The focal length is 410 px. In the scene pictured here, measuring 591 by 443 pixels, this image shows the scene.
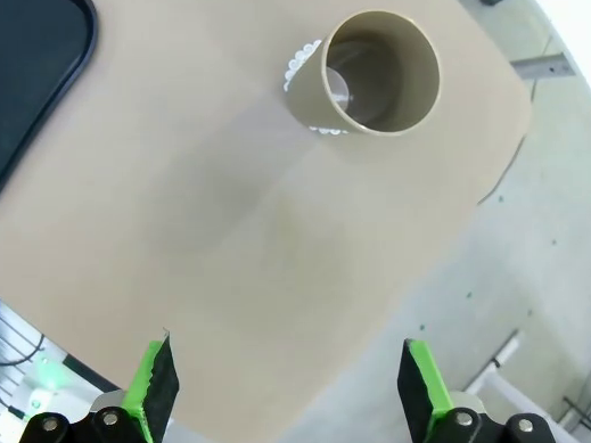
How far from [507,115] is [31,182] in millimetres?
545

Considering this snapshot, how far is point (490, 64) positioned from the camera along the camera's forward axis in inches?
17.33

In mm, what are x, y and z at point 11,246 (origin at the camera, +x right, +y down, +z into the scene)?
(-295, 24, 360)

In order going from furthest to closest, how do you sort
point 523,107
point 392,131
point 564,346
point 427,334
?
point 564,346 > point 427,334 > point 523,107 > point 392,131

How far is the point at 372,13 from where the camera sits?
0.244 metres

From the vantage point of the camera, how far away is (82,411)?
501 mm

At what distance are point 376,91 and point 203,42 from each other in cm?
17.1

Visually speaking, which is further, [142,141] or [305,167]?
[305,167]

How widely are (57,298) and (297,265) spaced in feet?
0.856

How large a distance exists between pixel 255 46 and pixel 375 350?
1.396 meters

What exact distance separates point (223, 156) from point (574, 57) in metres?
0.515

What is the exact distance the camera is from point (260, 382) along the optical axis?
45.1cm

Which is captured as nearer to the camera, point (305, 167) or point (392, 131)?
point (392, 131)

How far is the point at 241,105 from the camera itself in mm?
389

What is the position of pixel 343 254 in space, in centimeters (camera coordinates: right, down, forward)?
(5.2, 3.5, 44.2)

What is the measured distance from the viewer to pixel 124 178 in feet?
1.237

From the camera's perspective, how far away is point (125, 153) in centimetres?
37.3

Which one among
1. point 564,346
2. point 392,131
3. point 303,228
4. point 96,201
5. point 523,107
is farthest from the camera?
point 564,346

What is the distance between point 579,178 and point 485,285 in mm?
750

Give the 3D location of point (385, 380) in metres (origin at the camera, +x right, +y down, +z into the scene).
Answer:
(0.375, 0.652, 1.591)

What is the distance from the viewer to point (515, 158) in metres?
1.559

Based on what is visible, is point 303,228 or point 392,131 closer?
point 392,131

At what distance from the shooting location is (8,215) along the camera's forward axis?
0.354 metres
